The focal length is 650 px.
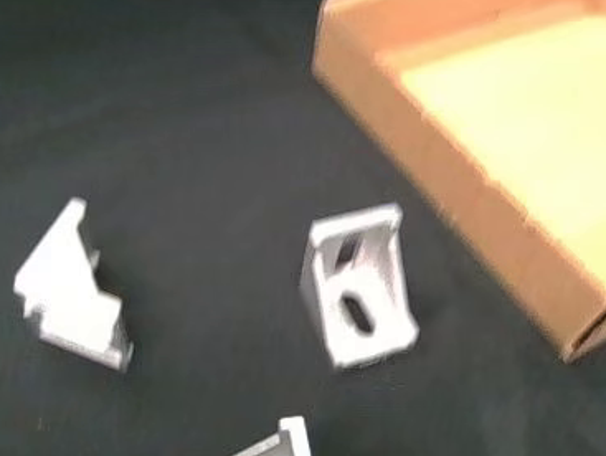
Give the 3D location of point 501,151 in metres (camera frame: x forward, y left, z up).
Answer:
(0.337, -0.099, 0.038)

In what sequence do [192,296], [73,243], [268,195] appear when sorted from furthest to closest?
[268,195], [192,296], [73,243]

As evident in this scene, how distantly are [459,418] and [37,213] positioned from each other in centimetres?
19.5

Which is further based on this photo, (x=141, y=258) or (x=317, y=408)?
(x=141, y=258)

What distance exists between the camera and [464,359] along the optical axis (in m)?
0.261

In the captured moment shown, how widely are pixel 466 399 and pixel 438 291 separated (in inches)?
1.90

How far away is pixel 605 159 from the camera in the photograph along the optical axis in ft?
1.127

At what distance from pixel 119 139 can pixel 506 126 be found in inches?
7.79

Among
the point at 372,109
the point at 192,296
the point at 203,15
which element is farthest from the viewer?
the point at 203,15

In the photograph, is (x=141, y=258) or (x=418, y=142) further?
(x=418, y=142)

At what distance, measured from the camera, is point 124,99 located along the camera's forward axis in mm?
328

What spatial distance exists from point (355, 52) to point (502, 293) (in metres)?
0.132

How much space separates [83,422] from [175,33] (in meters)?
0.226

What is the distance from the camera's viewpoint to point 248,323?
25.8cm

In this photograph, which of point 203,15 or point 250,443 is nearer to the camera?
point 250,443

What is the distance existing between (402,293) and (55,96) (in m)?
0.199

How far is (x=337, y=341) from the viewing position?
0.252 m

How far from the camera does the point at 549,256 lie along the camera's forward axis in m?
0.256

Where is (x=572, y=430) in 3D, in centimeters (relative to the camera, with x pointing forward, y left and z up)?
(24.8, -10.2, -7.7)

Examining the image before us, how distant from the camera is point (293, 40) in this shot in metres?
0.374

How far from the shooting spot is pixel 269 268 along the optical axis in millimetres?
275

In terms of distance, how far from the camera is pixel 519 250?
0.878ft

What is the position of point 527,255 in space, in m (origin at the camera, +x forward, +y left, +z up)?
(0.265, -0.089, -0.011)
